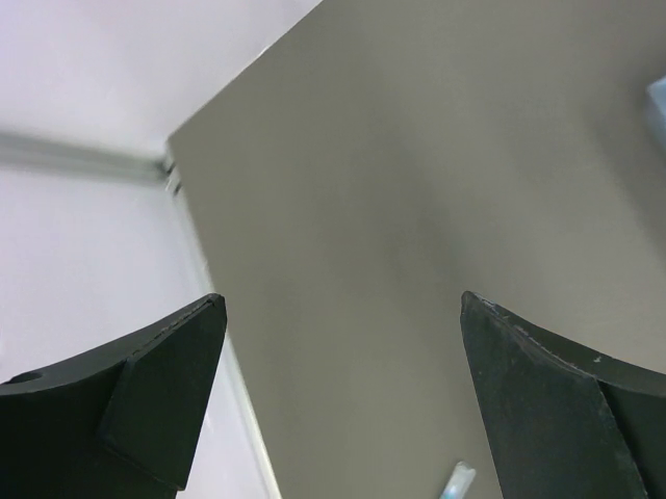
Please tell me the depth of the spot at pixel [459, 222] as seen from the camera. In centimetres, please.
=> Roughly 33.6 centimetres.
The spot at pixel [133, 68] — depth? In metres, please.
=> Roughly 0.392 metres.
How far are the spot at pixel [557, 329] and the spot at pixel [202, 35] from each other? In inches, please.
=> Roughly 15.9 inches.
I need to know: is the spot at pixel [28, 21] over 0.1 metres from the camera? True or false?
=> True.
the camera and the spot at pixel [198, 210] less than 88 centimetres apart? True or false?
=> True.
